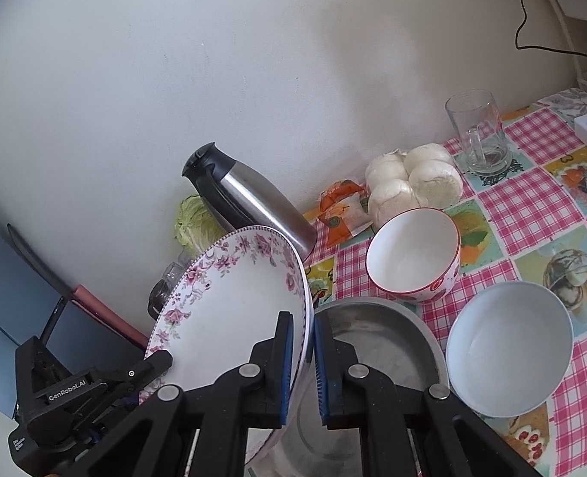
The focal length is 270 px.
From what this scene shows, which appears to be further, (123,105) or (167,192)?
(167,192)

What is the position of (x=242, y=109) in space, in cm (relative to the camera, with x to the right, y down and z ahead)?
(-10.7, -27.1, 49.9)

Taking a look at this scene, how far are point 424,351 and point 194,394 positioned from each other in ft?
0.634

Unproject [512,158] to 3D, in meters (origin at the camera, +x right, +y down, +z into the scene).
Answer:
(0.346, -0.133, 0.298)

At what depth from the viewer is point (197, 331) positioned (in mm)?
203

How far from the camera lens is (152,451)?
0.040 metres

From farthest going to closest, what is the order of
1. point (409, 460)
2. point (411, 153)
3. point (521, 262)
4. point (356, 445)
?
point (411, 153) → point (521, 262) → point (356, 445) → point (409, 460)

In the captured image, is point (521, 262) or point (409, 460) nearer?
point (409, 460)

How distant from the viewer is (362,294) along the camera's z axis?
0.347 meters

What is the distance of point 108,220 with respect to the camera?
782 mm

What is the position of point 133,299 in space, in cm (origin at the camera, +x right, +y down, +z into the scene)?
(-82.9, 30.4, 115.7)

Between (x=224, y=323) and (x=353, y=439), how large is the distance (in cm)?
16.6

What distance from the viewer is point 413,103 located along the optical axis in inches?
17.33

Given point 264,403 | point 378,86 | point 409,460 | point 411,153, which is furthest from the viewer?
point 378,86

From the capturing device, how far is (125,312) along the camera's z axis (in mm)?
1296

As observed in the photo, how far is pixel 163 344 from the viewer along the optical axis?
0.204m

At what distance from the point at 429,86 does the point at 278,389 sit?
0.552m

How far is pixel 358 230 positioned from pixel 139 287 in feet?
3.488

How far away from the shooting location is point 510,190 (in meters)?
0.270

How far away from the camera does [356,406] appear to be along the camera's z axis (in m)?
0.064

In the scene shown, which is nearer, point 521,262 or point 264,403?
point 264,403

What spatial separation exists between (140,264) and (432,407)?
43.08 inches

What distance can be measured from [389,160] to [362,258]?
0.538 feet
